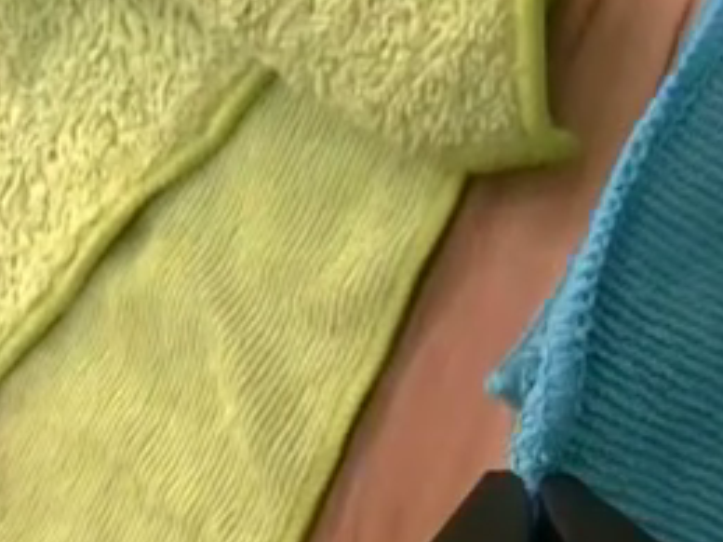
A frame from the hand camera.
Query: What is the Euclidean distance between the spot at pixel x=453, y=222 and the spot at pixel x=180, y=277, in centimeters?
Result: 7.0 centimeters
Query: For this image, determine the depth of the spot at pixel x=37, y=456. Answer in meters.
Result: 0.225 meters
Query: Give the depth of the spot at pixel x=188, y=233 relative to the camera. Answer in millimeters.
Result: 214 millimeters
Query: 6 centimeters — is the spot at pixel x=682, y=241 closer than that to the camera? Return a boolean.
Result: false
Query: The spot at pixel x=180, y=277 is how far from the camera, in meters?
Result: 0.212 meters
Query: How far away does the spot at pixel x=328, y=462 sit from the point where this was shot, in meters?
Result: 0.176 meters
